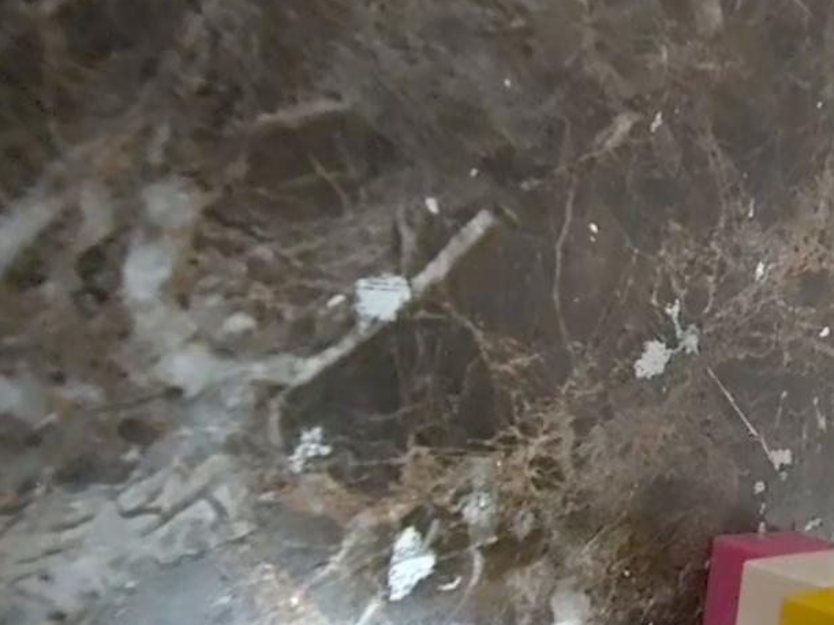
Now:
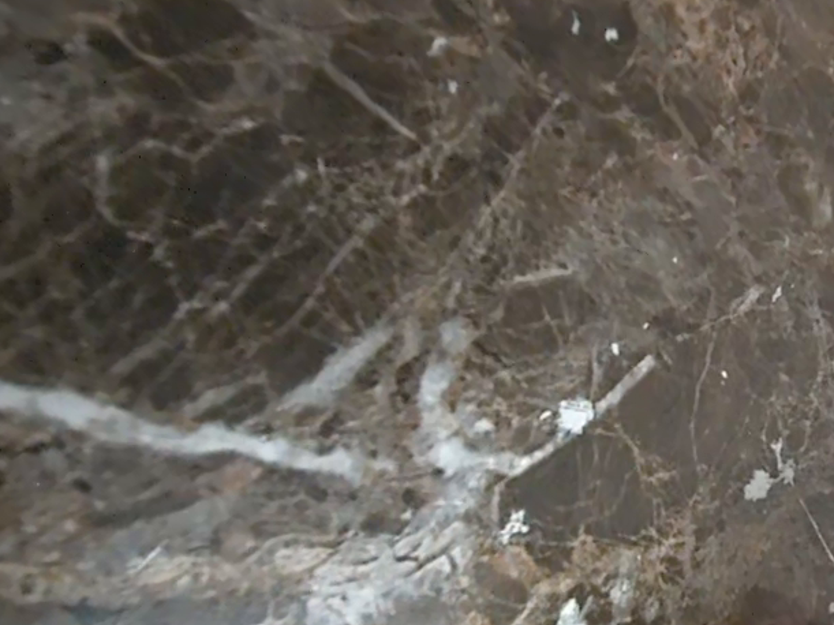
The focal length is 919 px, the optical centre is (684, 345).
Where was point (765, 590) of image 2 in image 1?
[672, 479]
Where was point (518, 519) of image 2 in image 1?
[312, 439]
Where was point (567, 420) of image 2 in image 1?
[370, 305]
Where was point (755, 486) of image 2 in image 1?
[649, 360]
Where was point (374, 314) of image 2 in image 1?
[22, 180]
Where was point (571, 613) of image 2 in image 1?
[410, 544]
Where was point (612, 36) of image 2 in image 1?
out of view
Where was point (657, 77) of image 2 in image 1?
out of view
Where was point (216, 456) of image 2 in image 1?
out of view
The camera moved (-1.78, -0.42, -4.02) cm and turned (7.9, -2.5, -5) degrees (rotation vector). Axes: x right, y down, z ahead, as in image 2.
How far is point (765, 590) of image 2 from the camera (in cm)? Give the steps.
In image 1: (672, 479)
Lens distortion: small, but non-square pixels can throw off triangulation
Depth by eye ≈ 22.9 cm
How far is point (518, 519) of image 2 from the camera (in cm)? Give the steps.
In image 1: (312, 439)
Lens distortion: small, but non-square pixels can throw off triangulation
Depth by eye ≈ 17.0 cm
